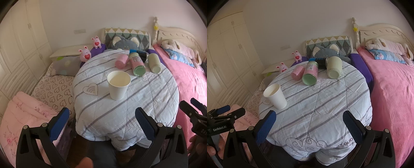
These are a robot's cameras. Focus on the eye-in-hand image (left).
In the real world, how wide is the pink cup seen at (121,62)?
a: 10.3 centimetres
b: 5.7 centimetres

b

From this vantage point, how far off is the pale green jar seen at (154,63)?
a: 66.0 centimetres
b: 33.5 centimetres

b

